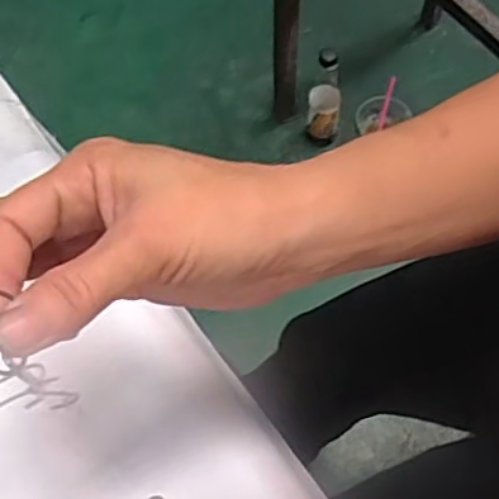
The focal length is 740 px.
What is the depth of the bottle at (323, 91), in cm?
132.0
